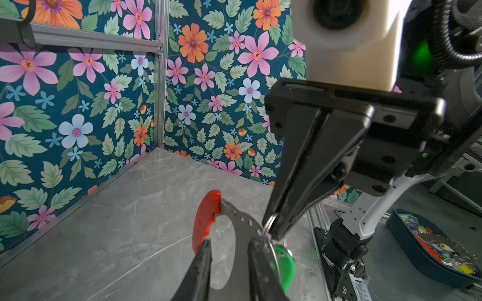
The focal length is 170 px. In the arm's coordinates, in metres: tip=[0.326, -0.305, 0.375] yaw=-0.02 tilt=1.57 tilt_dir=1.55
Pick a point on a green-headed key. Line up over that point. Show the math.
Green-headed key: pixel (283, 262)
Where the gripper would land: below the picture
Error right in the picture ≈ 0.037 m
Error up in the picture ≈ 0.005 m
Picture right, in the arm's axes = (cos(yaw), sin(yaw)) = (cos(-0.02), sin(-0.02)) = (1.000, -0.020)
Picture up, in the arm's axes = (-sin(yaw), cos(yaw)) = (0.020, 1.000)
Move = error right × picture right + error up × picture up = 0.037 × (1.000, -0.020) + 0.005 × (0.020, 1.000) = (0.037, 0.004) m
Target = tip + move = (0.326, -0.305) + (0.037, 0.004) = (0.363, -0.301) m
Distance to move = √(0.037² + 0.004²) = 0.037 m
Already lined up (within 0.02 m)? 0.037 ≥ 0.02, so no
